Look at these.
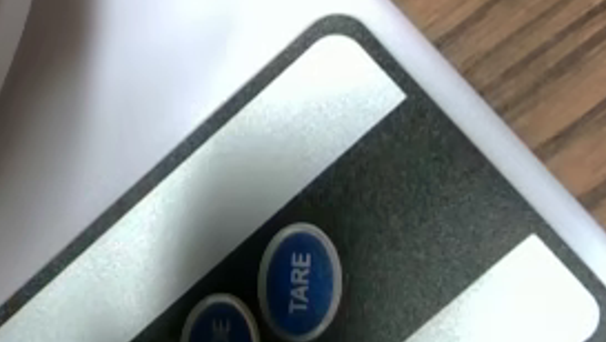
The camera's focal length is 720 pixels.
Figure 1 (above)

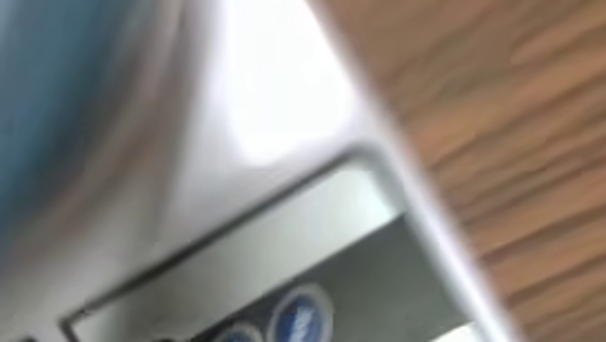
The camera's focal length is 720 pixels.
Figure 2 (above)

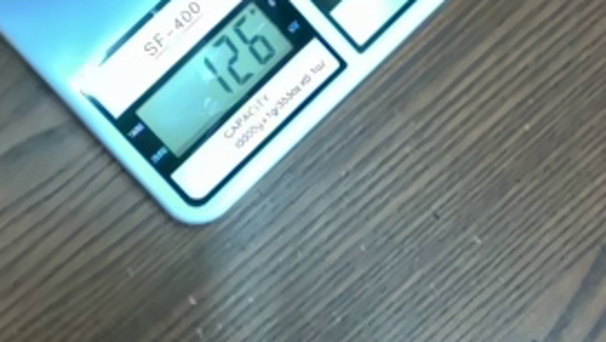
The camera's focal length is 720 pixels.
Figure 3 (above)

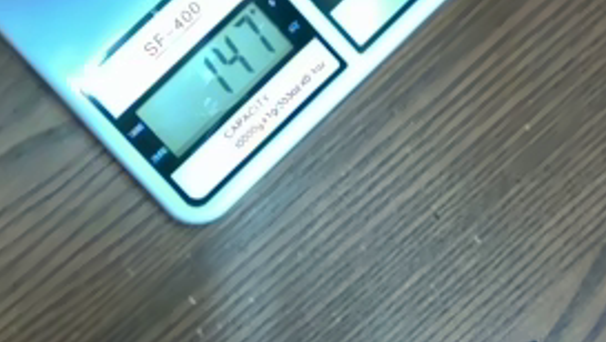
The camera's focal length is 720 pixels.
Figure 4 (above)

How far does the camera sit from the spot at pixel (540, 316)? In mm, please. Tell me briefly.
Around 263 millimeters.
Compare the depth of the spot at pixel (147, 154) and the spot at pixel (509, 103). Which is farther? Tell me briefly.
Looks like the spot at pixel (509, 103).
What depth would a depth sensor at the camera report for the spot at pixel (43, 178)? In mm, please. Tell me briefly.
Roughly 230 millimeters.
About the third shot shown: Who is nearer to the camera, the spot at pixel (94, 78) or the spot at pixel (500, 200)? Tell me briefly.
That would be the spot at pixel (94, 78).
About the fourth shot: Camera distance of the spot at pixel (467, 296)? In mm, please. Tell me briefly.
Around 258 millimeters.
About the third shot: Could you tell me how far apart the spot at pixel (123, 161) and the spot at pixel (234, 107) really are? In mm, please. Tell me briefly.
roughly 39 millimeters
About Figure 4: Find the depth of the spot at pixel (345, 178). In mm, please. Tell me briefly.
Its depth is about 251 millimeters.
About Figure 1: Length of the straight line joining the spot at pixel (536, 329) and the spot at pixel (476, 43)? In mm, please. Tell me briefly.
I'd say 45 millimeters.
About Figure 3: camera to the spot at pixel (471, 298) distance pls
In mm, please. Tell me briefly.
It's roughly 258 millimeters from the lens.
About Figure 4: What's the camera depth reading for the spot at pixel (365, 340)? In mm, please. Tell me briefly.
About 250 millimeters.
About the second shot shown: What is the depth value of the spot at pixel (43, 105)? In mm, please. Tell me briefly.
Close to 115 millimeters.
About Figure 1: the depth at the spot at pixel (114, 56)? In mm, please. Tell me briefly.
96 millimeters or so.
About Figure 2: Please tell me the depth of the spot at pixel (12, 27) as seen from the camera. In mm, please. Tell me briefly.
Close to 115 millimeters.
